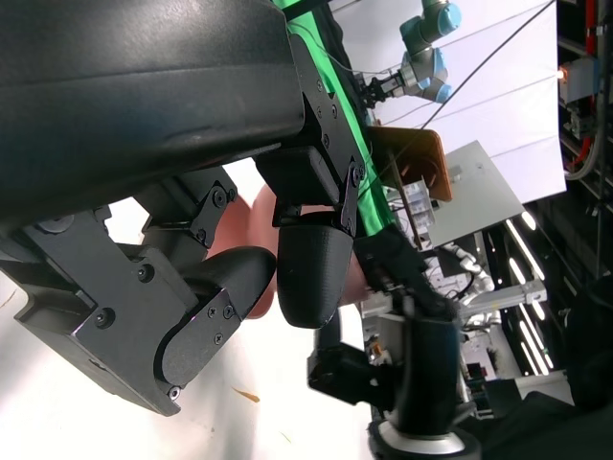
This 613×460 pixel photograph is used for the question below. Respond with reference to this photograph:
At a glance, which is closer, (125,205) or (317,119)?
(317,119)

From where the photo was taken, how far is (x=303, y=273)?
0.436 ft

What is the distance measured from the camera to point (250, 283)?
12.1 cm

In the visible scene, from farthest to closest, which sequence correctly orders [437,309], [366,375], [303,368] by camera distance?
[303,368]
[366,375]
[437,309]

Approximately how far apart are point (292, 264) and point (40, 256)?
81 millimetres

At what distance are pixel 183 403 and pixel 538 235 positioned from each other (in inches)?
180.63

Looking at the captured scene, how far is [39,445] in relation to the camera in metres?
0.18

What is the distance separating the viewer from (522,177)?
2.32 m

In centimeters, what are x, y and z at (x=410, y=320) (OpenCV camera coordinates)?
(5.8, 5.3, 22.2)

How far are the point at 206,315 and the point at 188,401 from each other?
0.22 meters

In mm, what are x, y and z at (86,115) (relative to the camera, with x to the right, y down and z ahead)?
(-32, -17, 54)

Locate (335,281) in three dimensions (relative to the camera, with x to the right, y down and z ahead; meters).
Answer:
(0.008, 0.018, 0.134)

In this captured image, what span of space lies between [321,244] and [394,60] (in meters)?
1.71

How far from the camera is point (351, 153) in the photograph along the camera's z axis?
13.9cm

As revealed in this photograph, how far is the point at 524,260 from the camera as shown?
4.11 metres

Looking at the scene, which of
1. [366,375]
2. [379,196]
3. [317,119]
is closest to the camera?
[317,119]

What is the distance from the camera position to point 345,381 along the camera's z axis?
266 mm

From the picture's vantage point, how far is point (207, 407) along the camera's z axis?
302 millimetres

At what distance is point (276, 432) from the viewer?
39.0cm

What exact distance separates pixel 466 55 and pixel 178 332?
80.23 inches

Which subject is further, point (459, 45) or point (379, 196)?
point (459, 45)

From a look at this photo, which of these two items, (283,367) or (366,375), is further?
(283,367)

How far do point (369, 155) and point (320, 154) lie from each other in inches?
45.29
